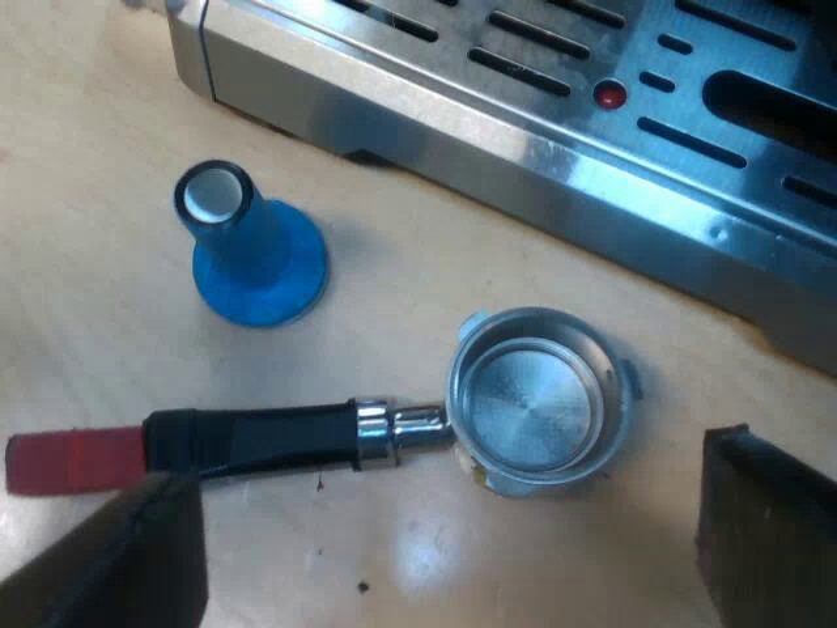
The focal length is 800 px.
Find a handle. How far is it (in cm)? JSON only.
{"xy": [211, 444], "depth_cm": 26.7}
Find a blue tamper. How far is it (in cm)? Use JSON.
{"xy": [259, 258], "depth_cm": 26.9}
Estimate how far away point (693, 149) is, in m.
0.258
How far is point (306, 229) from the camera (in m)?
0.299
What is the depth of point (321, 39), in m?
0.272
